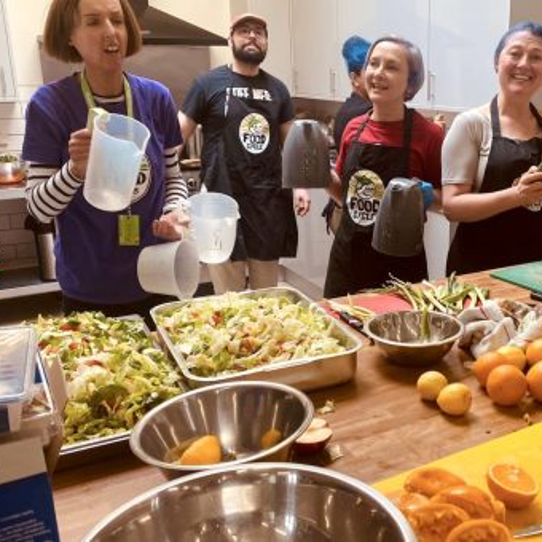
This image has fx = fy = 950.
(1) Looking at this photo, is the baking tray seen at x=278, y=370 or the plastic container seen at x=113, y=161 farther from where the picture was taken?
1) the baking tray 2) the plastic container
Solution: 2) the plastic container
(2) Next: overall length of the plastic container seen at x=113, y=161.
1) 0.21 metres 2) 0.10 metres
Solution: 1) 0.21 metres
